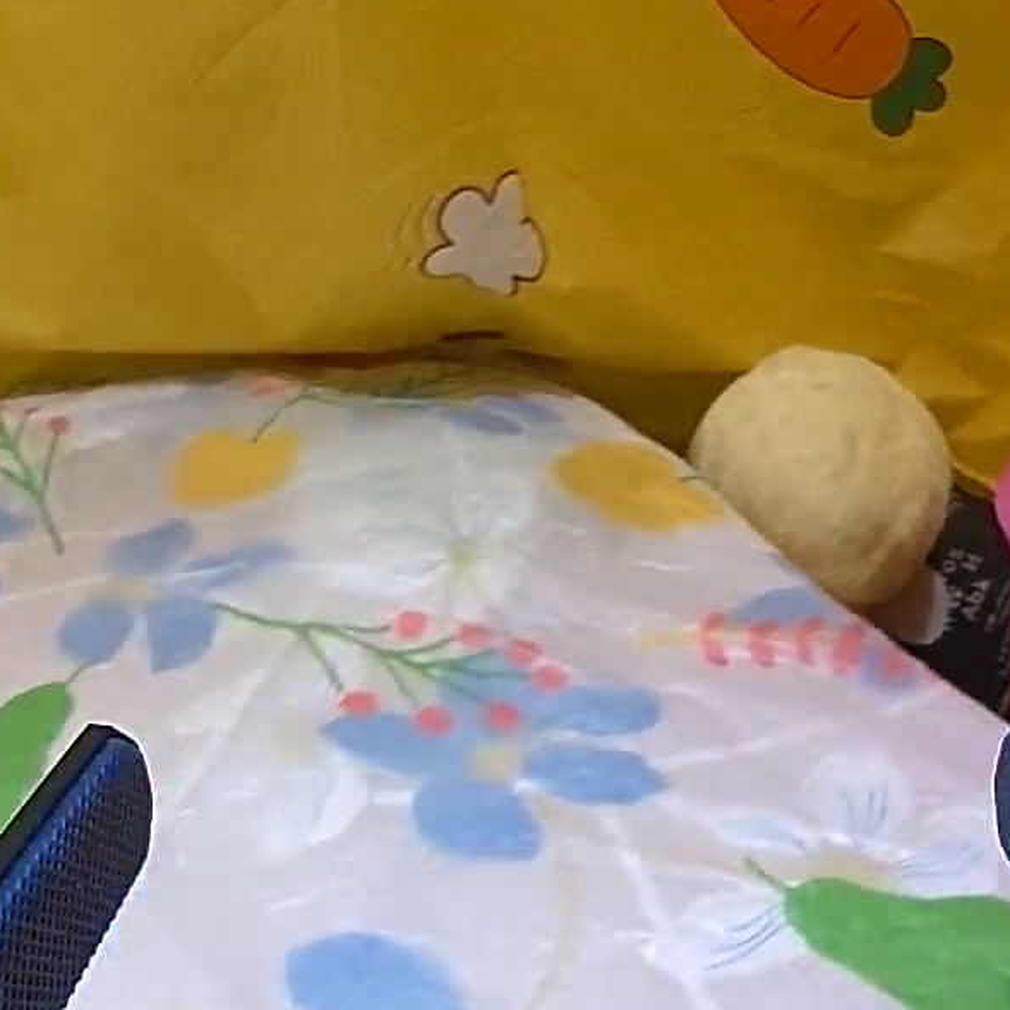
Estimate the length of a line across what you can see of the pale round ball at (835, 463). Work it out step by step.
True size ≈ 13.6 cm
Endpoints: (741, 376), (930, 551)
Apparent size = √((930 - 741)² + (551 - 376)²) = 258 px
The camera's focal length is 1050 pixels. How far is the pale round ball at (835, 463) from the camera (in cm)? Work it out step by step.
Depth = focal length × true size / apparent size = 1050 × 13.6 / 258 = 55.3 cm
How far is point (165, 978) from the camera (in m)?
0.221
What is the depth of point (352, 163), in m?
0.443
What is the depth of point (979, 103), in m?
0.604
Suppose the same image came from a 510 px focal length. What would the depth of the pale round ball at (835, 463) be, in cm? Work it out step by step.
Depth = focal length × true size / apparent size = 510 × 13.6 / 258 = 26.9 cm
